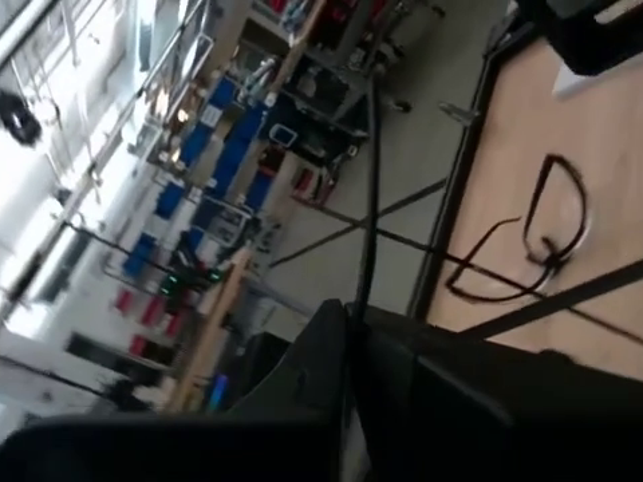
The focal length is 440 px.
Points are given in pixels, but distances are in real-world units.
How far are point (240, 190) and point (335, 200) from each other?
3.994 ft

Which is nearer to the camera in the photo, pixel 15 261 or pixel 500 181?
pixel 500 181

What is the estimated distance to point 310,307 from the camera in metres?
3.099

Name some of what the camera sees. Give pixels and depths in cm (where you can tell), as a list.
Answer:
- wooden table (628, 174): 36.2 cm
- thin black wire (552, 260)

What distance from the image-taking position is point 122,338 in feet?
13.682

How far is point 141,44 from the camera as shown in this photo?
471.8 centimetres

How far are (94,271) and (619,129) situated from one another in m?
4.703

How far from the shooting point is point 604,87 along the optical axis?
0.435 m

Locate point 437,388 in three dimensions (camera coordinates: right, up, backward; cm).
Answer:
(1.5, -2.0, -5.8)

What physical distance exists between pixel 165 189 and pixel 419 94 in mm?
2797

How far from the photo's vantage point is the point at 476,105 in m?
0.620

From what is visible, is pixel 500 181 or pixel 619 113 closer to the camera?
pixel 619 113

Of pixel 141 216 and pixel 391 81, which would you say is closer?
pixel 391 81

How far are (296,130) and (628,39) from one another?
4.122 meters

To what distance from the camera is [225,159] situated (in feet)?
15.194

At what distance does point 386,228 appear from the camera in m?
2.794

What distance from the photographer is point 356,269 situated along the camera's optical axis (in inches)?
112.12

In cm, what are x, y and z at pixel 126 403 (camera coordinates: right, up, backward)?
(-118.8, -99.2, -258.3)
